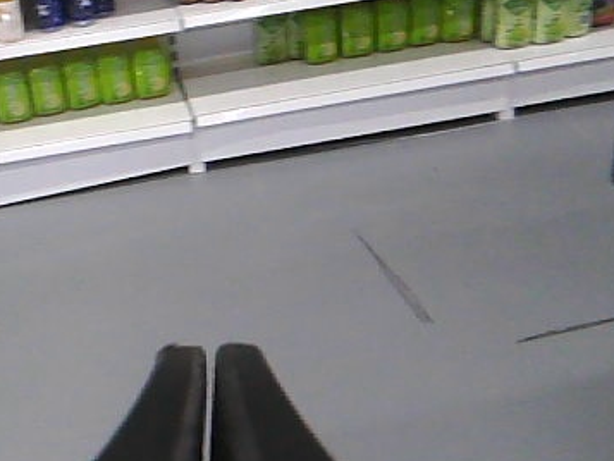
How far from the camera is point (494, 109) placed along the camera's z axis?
2.517 meters

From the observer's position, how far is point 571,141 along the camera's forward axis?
2.378 meters

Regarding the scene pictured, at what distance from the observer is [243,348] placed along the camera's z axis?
4.61 inches

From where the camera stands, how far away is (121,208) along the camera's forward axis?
2200mm

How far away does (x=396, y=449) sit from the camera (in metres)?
1.420

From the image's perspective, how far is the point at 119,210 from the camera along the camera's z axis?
219.2 centimetres

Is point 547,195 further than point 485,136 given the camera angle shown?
No

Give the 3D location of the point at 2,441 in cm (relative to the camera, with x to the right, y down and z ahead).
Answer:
(-53.4, 37.2, 146.9)

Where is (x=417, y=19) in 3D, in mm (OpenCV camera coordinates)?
(323, -627, 2571)

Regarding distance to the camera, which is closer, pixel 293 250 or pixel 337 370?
pixel 337 370

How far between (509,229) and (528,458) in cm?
71.2

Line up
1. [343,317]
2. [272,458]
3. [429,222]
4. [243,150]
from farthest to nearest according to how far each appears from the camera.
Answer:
1. [243,150]
2. [429,222]
3. [343,317]
4. [272,458]

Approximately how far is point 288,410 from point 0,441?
59.63 inches

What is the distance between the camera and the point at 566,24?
253.1cm

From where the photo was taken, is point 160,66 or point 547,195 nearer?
point 547,195

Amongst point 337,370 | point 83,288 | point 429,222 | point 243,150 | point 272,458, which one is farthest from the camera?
point 243,150

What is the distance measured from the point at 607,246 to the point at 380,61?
92.6 cm

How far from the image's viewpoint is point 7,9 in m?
2.068

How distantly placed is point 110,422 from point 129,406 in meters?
0.049

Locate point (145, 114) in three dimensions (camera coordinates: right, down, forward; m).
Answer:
(-0.450, -0.322, 2.328)

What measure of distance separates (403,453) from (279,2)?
131.0 centimetres

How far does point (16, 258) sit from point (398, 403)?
3.335 ft

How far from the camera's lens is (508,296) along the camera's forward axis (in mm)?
1776
